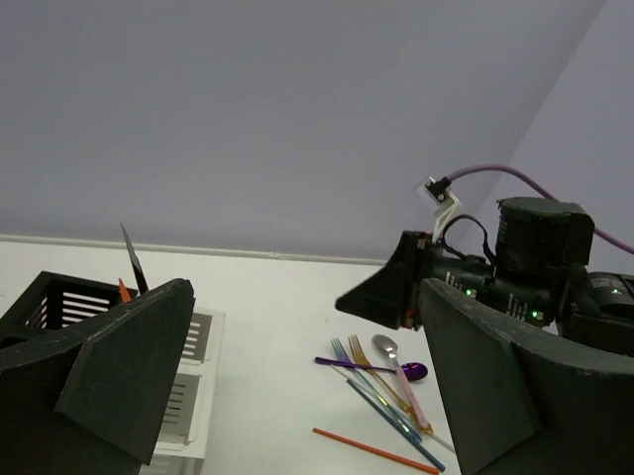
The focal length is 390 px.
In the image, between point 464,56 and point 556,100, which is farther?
point 556,100

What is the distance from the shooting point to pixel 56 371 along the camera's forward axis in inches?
2.88

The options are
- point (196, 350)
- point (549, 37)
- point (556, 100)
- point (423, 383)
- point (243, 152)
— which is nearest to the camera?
point (196, 350)

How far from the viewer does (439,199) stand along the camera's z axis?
380 mm

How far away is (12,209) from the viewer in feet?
2.14

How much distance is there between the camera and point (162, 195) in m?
0.73

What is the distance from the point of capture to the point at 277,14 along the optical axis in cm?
61.4

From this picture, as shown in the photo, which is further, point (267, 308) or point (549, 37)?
point (549, 37)

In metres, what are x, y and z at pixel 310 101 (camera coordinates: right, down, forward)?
(-0.017, -0.264, 0.721)

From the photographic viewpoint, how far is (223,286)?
728 mm

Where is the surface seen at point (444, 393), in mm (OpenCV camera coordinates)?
(39, 47, 120)

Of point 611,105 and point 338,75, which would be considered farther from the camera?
point 611,105

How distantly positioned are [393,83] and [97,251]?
64.0 cm

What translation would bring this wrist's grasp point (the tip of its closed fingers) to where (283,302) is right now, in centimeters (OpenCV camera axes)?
(-6.3, 9.8, 59.7)

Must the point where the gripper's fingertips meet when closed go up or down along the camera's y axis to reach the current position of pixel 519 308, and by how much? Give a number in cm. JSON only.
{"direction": "down", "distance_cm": 4.1}

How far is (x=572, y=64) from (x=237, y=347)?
3.037 ft

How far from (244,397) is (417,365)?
0.32m

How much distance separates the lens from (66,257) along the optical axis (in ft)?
2.14

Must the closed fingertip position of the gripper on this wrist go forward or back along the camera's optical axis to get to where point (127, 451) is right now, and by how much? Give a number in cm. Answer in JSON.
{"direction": "back", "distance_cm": 5.0}

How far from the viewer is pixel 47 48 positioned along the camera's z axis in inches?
21.23

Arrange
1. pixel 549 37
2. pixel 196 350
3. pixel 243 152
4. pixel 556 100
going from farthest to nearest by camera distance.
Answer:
pixel 556 100 → pixel 549 37 → pixel 243 152 → pixel 196 350

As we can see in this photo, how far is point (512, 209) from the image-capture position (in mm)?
323

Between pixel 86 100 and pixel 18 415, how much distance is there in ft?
2.18

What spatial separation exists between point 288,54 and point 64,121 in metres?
0.38

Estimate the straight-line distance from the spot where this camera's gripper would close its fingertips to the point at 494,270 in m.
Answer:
0.27

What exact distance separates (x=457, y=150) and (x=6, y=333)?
886mm

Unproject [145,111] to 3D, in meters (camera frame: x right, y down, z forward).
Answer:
(-0.288, -0.218, 0.634)
